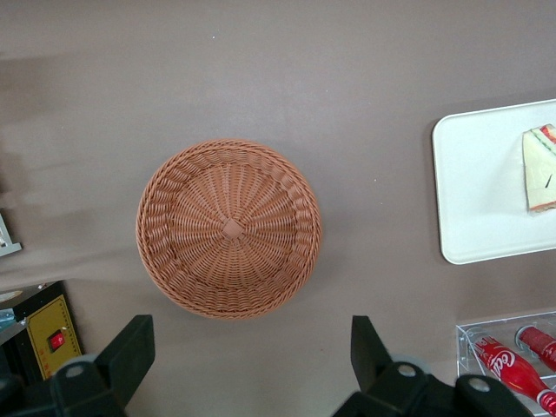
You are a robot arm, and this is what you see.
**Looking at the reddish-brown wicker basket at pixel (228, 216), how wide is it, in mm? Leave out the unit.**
290

